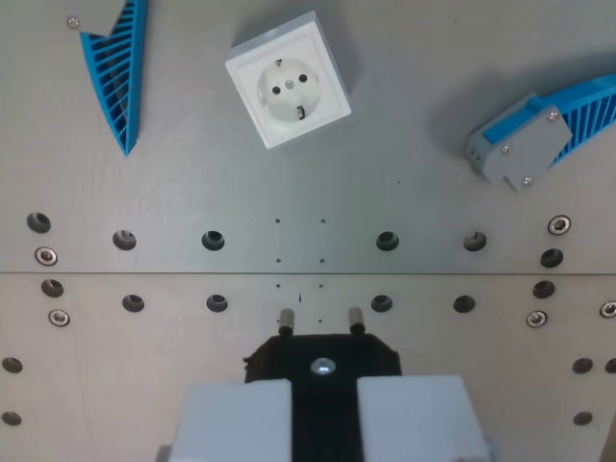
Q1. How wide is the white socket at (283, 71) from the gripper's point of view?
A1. 0.062 m

